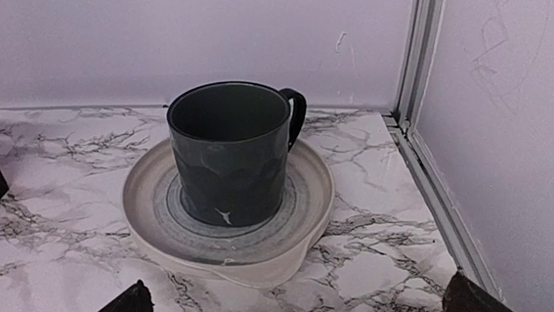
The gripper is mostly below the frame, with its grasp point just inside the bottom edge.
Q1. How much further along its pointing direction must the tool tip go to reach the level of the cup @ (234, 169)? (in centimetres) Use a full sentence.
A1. Counting only the direction the gripper points, the cup @ (234, 169) is ahead of the jaw tips by 12.6cm.

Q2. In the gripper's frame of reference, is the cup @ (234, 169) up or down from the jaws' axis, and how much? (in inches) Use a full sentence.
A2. The gripper's vertical error to the cup @ (234, 169), expressed in its own frame, is 1.2in down.

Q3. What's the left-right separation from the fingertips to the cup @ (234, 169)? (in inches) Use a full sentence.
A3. Taken left-right from the claw, the cup @ (234, 169) is located 1.5in left.

